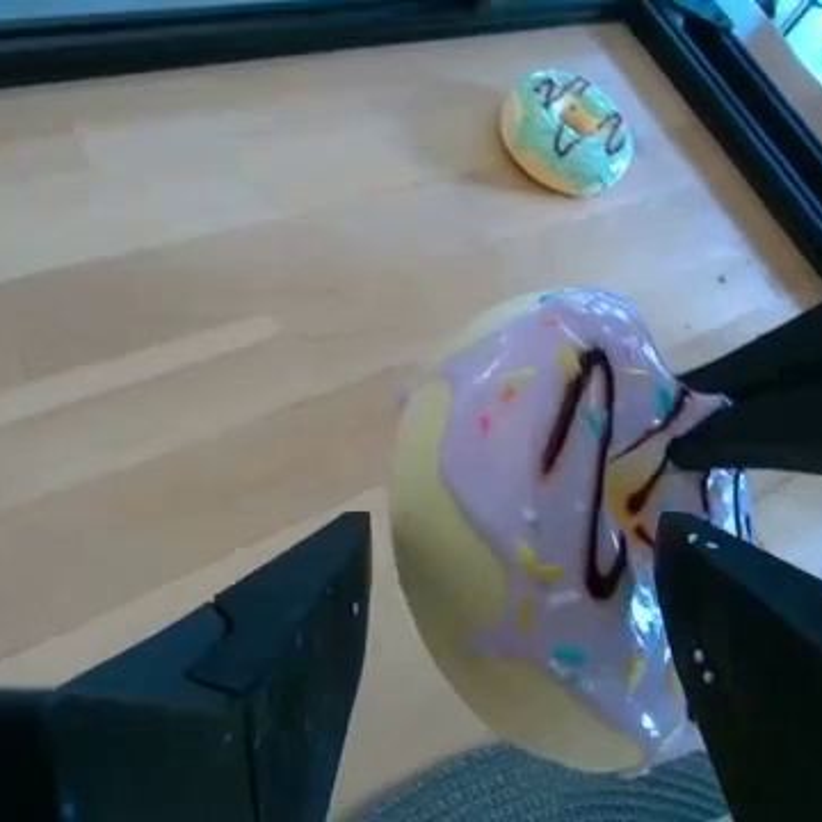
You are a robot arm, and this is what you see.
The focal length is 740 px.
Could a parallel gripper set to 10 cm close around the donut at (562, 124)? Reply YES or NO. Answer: YES
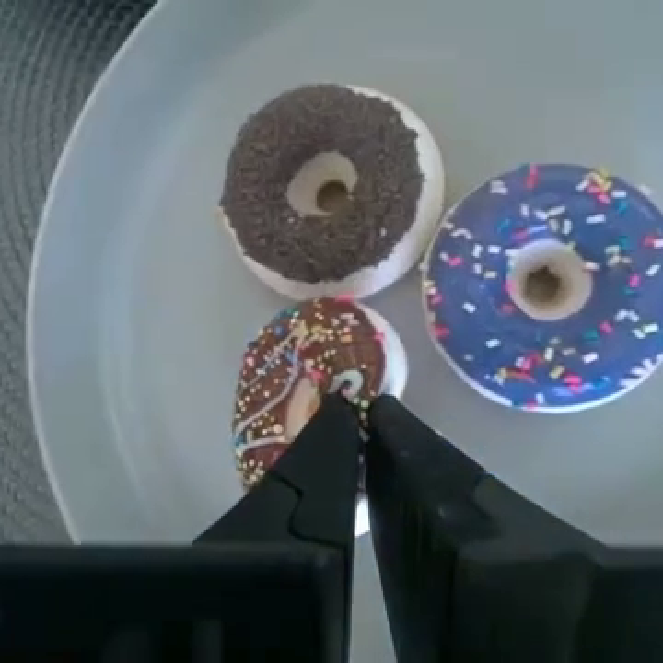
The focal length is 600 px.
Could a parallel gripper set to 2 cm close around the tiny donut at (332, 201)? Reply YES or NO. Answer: NO
